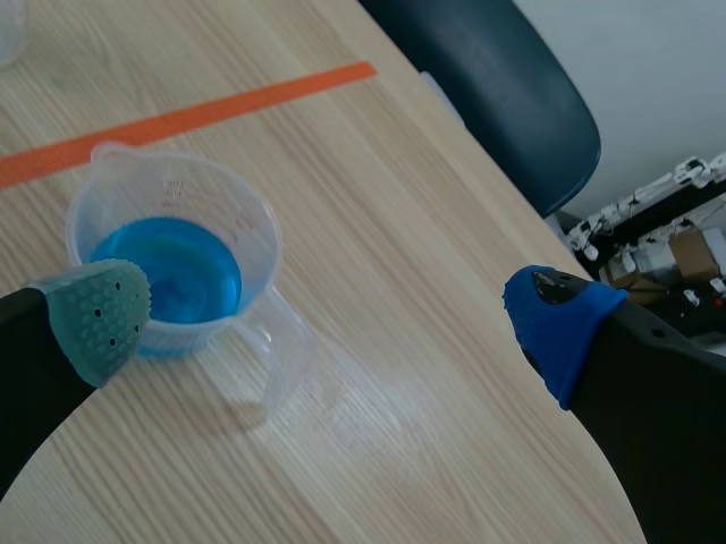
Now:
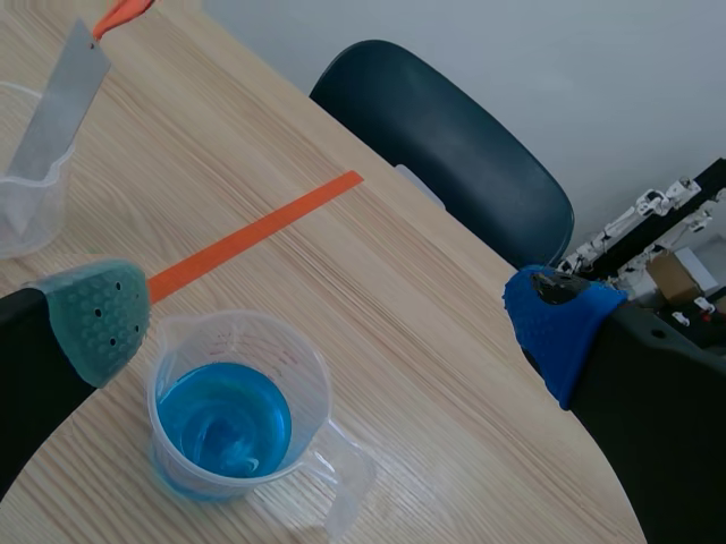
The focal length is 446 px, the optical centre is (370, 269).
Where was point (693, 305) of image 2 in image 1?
[708, 286]
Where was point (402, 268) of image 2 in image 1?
[400, 171]
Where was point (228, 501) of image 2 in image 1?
[165, 360]
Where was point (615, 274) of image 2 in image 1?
[634, 243]
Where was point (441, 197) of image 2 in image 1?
[462, 113]
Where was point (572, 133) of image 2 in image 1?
[623, 80]
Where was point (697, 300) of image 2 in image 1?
[712, 282]
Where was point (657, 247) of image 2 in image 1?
[685, 221]
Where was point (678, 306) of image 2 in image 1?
[692, 284]
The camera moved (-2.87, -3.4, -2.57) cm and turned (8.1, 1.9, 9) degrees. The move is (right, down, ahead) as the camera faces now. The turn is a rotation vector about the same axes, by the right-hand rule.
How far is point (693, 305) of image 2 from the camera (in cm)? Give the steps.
Same point in image 1: (708, 286)
Lens distortion: small
Corrected for the turn = (708, 286) rotated by (-8.1, -1.9, -9) degrees = (691, 297)
Shift in y = 297 - 305 = -8 px, too small to triangulate
Depth: about 162.6 cm
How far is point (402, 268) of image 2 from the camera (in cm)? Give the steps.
Same point in image 1: (400, 171)
Lens distortion: small
Corrected for the turn = (400, 171) rotated by (-8.1, -1.9, -9) degrees = (374, 233)
Shift in y = 233 - 268 = -35 px
Pixels from centre = 233 - 269 = -36 px
Depth = (focal length * move down - pixels from centre * move ahead) / shift = (446 * (-3.4) - (-36) * (-2.57)) / (-35) = (-1516.4 - 92.52) / (-35) = -1608.92 / (-35) = 46.0 cm
